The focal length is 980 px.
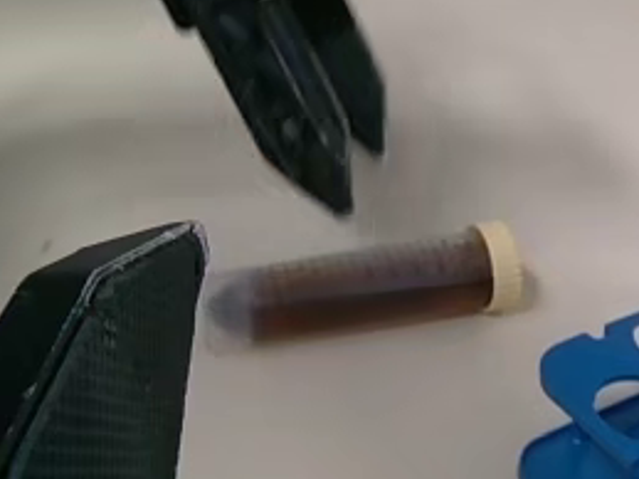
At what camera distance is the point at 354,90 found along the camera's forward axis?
1.165 feet

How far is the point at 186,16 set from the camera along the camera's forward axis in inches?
12.69

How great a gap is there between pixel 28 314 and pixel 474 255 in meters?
0.279

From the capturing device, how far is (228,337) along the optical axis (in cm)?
34.3

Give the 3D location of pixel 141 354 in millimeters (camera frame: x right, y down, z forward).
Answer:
(-15, 10, 88)

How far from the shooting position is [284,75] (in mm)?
311

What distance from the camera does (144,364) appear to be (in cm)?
8.8

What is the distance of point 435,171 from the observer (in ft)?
1.470

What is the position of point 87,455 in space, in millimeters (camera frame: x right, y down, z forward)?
(-17, 16, 75)

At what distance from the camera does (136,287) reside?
0.087m

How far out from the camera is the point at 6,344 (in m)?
0.075

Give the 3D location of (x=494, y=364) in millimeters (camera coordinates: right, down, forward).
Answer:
(62, 43, 336)

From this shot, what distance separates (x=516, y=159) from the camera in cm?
46.2
